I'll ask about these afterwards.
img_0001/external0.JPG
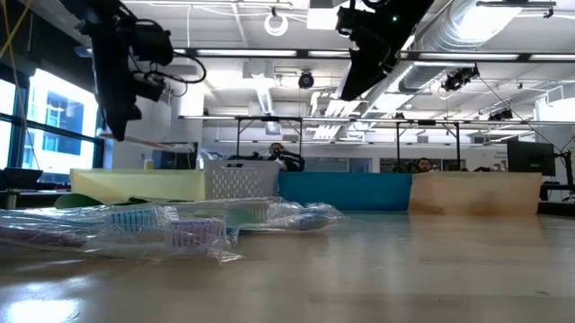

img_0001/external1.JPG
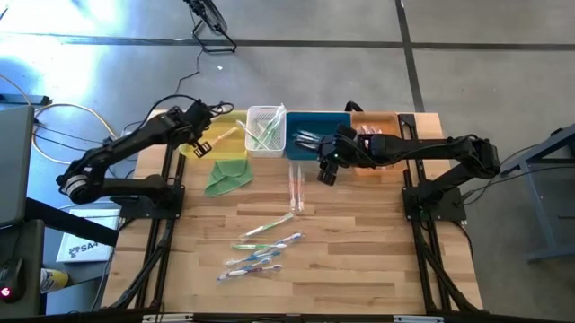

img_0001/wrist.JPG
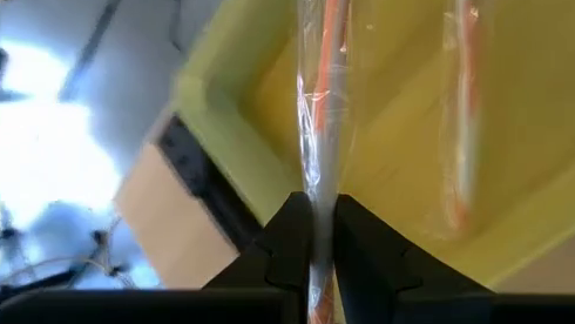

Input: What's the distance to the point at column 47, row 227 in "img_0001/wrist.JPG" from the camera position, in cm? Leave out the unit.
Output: 212.1
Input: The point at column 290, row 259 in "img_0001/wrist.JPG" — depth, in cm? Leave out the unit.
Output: 6.9
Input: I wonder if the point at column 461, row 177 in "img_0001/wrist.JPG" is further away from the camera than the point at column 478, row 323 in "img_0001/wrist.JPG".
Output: yes
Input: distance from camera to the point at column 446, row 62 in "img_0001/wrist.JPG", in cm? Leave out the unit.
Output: 19.4
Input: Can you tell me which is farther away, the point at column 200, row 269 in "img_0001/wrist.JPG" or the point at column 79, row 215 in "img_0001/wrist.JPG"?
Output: point at column 79, row 215 in "img_0001/wrist.JPG"
